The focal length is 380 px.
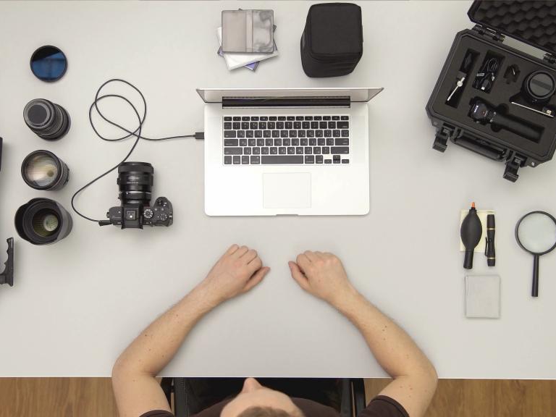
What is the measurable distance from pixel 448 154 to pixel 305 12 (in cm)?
59

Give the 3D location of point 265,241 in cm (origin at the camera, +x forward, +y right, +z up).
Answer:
(111, -4, -10)

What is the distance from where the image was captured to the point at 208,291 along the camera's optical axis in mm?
1061

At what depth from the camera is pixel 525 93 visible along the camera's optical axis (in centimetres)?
107

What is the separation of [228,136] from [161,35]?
0.37m

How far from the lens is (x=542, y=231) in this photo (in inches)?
44.3

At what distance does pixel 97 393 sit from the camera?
5.22 feet

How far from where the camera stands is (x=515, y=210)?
1.13 metres

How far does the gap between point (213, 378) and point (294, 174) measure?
2.34 ft

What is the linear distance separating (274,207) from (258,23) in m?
0.53

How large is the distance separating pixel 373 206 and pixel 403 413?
55 centimetres

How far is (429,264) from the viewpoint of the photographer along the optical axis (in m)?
1.12

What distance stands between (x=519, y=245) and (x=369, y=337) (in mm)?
512

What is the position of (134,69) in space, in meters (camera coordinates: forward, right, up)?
(1.12, -0.43, 0.41)

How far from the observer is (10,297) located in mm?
1082

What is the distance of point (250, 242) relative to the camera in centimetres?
111

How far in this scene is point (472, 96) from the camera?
1.08 m

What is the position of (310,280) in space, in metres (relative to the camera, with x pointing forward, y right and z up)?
(1.08, 0.09, -0.20)
